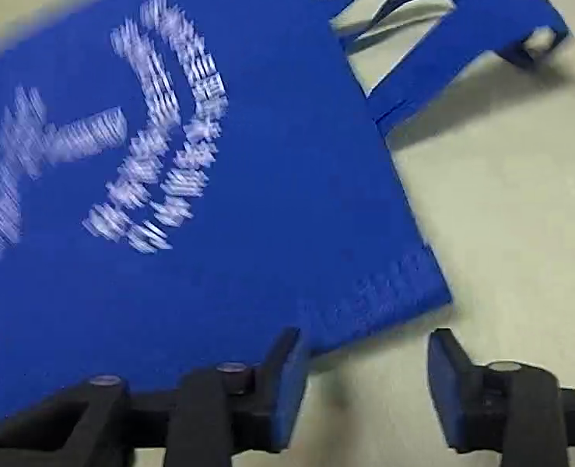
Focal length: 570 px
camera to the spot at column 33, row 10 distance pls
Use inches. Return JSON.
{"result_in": 19.6}
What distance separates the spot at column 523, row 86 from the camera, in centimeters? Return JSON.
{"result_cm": 25.7}
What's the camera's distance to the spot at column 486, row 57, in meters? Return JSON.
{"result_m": 0.285}
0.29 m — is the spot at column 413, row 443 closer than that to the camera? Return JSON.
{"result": true}
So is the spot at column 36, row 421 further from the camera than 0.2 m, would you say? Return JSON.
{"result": false}
